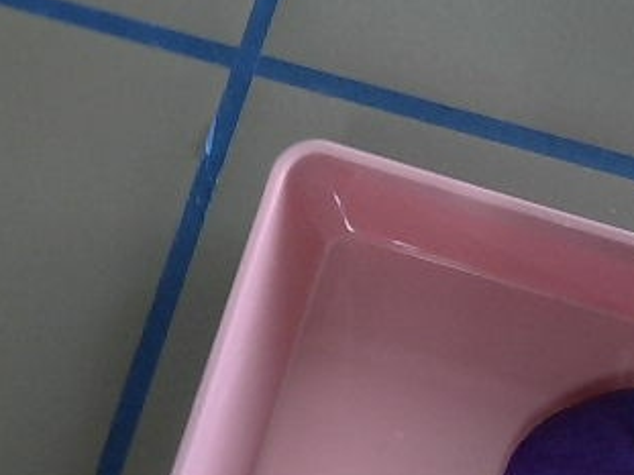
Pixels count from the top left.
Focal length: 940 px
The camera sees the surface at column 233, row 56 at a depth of 41.9 centimeters.
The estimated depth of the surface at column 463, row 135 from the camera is 40.2 centimeters.
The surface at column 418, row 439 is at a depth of 38.2 centimeters.
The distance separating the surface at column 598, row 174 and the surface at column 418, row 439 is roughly 13.5 centimeters.
